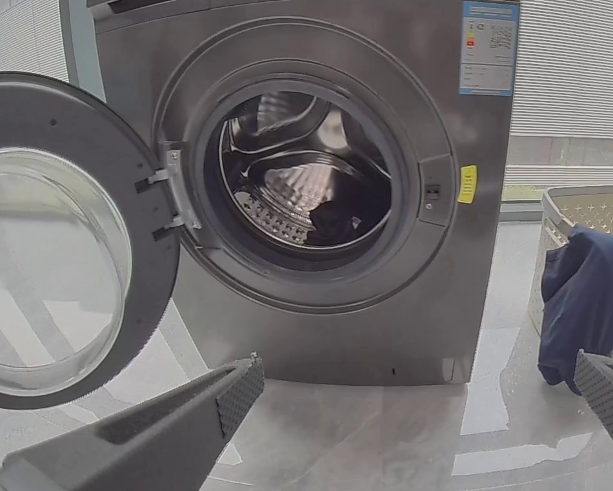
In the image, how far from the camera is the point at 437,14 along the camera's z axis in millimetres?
291

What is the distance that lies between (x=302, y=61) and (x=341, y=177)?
31.4 centimetres

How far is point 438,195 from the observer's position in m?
0.419

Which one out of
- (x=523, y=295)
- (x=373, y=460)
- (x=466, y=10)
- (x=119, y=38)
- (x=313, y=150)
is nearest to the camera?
(x=466, y=10)

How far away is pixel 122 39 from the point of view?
0.410 metres

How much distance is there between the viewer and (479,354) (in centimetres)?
70.0

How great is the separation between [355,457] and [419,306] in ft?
1.045

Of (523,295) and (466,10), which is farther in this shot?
(523,295)

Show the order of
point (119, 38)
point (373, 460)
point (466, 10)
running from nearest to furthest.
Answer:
point (466, 10) < point (119, 38) < point (373, 460)

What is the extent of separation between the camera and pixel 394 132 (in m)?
0.391

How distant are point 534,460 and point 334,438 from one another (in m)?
0.378

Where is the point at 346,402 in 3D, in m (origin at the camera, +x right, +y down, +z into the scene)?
(0.069, 0.330, 0.687)

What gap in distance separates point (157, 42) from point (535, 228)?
1.269 m

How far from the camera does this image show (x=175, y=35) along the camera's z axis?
15.27 inches

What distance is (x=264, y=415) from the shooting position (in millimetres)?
698

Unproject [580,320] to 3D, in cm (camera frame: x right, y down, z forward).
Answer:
(45.7, 15.0, 45.0)

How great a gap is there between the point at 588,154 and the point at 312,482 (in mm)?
1400

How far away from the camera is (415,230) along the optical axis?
0.460m

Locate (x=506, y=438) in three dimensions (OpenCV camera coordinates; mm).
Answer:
(348, 389, 525)

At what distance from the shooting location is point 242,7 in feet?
1.133

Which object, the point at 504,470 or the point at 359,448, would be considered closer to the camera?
the point at 504,470

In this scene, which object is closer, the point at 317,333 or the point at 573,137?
the point at 317,333

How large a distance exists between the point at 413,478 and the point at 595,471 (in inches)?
13.23
